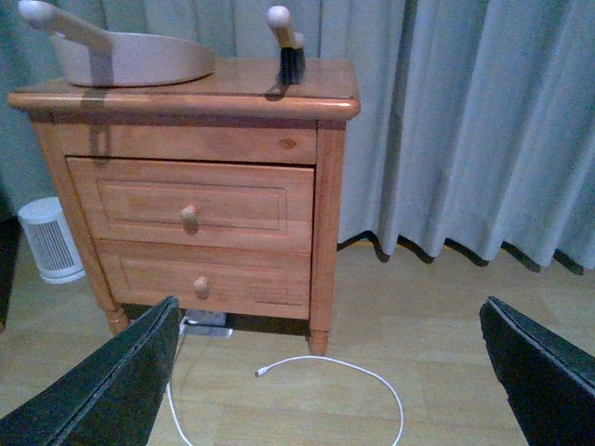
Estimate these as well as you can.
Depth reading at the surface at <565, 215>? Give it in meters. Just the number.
0.819
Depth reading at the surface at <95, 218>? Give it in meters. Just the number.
0.599
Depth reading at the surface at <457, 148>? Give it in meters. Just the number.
0.788
